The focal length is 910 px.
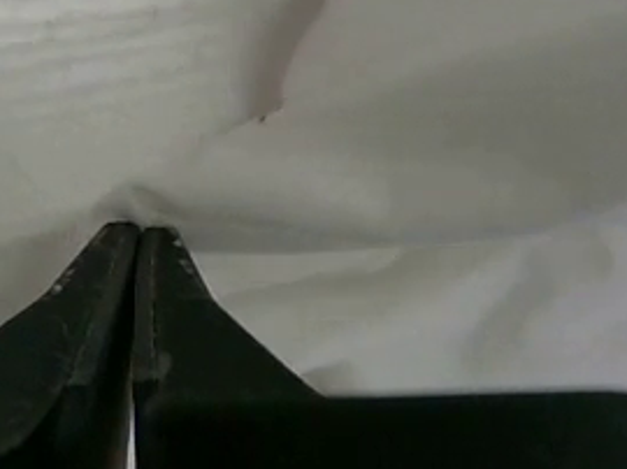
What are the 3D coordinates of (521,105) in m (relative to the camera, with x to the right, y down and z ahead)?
(0.046, -0.030, 0.213)

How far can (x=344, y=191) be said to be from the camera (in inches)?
7.94

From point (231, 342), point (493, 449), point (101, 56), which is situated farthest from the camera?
point (101, 56)

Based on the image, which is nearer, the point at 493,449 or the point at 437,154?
the point at 493,449

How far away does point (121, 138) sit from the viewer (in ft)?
0.627

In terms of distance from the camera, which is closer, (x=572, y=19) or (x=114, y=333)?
(x=114, y=333)

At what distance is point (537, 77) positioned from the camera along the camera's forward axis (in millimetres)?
214

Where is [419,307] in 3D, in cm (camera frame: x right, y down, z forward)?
(2.4, 1.7, 22.4)

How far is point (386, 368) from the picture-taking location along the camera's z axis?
0.727 ft

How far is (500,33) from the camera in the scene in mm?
215

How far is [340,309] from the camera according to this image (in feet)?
0.701

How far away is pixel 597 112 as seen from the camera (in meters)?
0.218

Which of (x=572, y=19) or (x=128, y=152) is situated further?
(x=572, y=19)

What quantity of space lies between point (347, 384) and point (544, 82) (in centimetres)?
8.2

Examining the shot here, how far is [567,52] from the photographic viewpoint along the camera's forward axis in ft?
0.711

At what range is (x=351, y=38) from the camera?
21.2 cm

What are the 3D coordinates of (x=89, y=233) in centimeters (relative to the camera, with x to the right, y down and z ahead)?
(-4.7, 0.0, 18.8)

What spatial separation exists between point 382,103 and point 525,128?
34 mm

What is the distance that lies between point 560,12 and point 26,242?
5.30 inches

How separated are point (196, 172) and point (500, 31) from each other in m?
0.079

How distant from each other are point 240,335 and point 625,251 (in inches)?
7.15

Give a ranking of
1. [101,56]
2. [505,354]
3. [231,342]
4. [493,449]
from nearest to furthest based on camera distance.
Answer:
1. [493,449]
2. [231,342]
3. [101,56]
4. [505,354]

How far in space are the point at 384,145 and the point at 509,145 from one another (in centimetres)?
3.0
